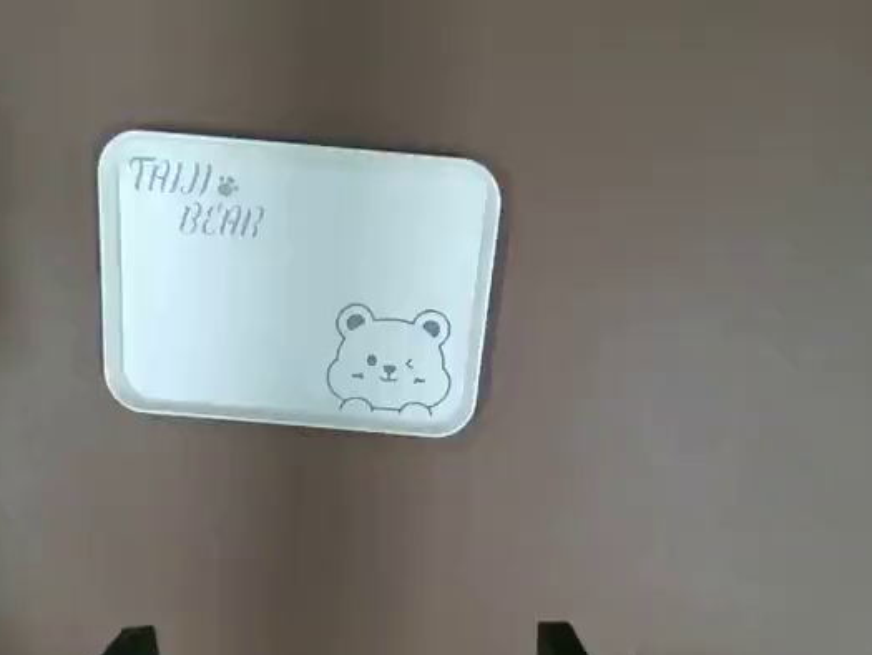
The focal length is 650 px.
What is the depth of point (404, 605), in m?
0.594
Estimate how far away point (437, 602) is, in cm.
59.3
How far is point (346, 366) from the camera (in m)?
0.536
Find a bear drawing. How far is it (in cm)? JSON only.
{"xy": [389, 366], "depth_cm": 53.5}
